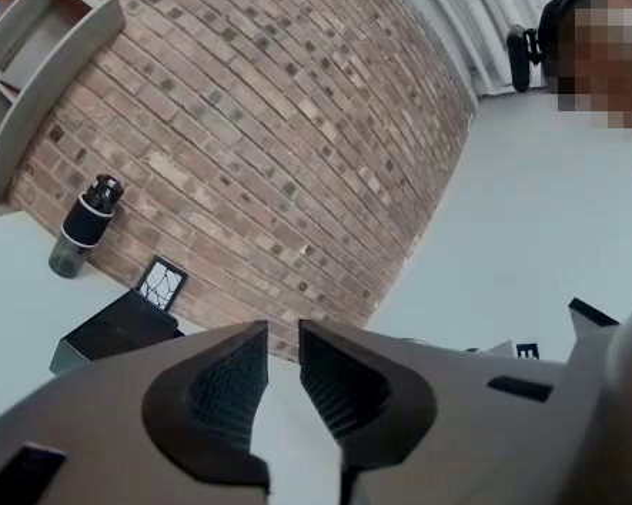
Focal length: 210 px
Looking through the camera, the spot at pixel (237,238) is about 590 mm away.
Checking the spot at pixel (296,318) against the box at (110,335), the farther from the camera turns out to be the spot at pixel (296,318).
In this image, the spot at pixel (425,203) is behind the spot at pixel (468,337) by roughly 251 mm.
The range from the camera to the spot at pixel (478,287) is 800 mm.
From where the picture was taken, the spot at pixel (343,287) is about 862 mm away.
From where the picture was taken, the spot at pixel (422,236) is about 1044 mm away.
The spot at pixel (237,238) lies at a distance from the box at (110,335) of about 397 mm.
